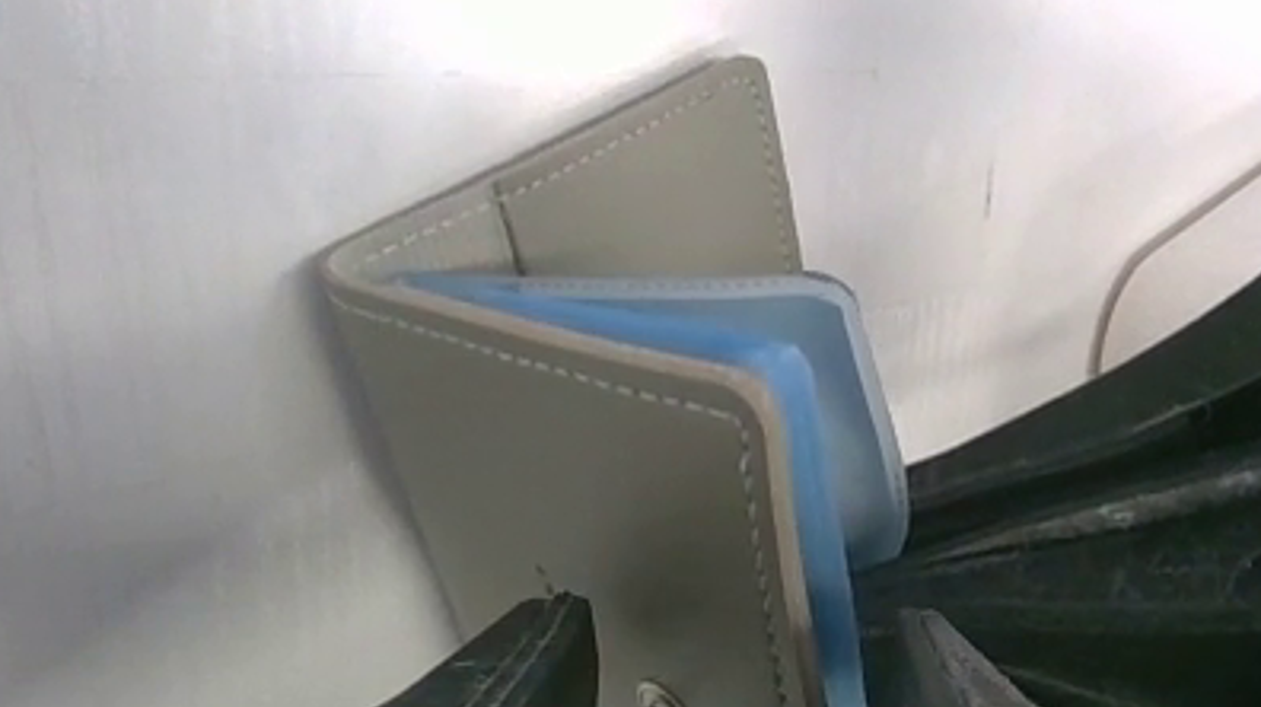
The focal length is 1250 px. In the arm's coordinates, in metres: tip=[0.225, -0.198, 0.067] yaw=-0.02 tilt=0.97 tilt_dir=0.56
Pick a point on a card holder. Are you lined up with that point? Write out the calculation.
Card holder: at (581, 460)
Where the gripper would land if lowered straight down: (737, 620)
Offset right in the picture: about -0.009 m
Offset up in the picture: about 0.020 m
Picture right, in the arm's axes = (cos(yaw), sin(yaw)) = (cos(-0.02), sin(-0.02)) = (1.000, -0.020)
Picture up, in the arm's axes = (-sin(yaw), cos(yaw)) = (0.020, 1.000)
Move = offset right * picture right + offset up * picture up = -0.009 * (1.000, -0.020) + 0.020 * (0.020, 1.000) = (-0.009, 0.020) m
New position = tip + move = (0.225, -0.198) + (-0.009, 0.020) = (0.216, -0.178) m
Length of the move = sqrt((-0.009)^2 + 0.020^2) = 0.022 m
Lined up (within 0.02 m)? 0.022 >= 0.02, so no
